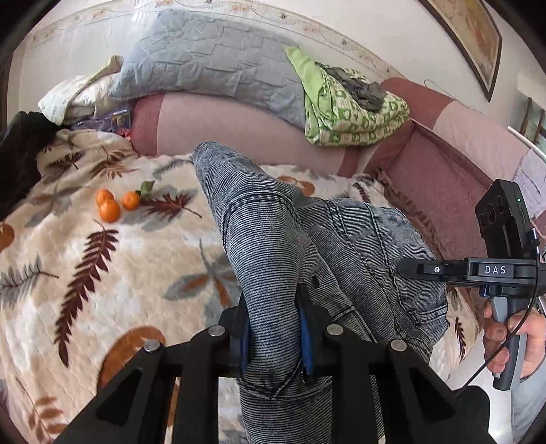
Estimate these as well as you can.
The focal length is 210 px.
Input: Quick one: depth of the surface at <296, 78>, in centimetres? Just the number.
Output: 53.2
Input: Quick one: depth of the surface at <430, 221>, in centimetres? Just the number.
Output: 62.2
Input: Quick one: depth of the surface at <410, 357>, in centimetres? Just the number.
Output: 5.2
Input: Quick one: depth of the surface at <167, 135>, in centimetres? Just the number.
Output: 51.0
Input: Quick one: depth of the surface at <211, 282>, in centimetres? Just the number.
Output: 27.2
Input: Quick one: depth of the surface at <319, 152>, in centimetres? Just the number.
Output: 68.4
